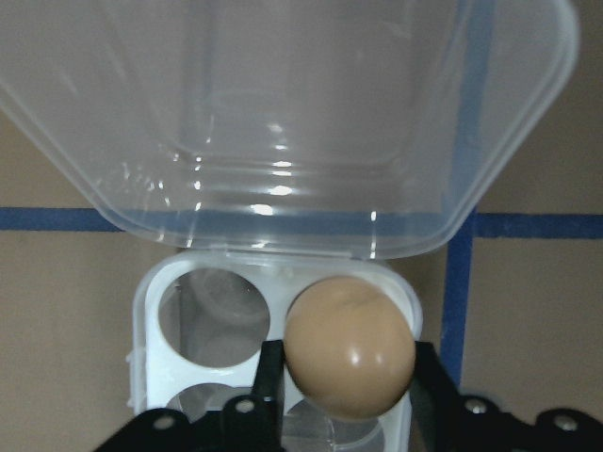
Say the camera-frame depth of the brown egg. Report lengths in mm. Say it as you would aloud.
one hundred nineteen millimetres
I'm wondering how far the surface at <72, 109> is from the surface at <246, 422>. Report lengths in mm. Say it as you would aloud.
one hundred thirty-nine millimetres
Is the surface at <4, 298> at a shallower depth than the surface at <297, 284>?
no
